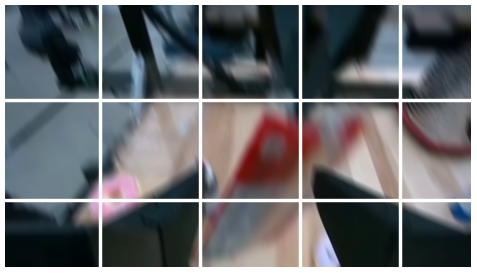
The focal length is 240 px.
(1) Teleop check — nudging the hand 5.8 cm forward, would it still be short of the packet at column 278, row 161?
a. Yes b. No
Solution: b
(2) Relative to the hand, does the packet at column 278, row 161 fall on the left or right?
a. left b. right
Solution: b
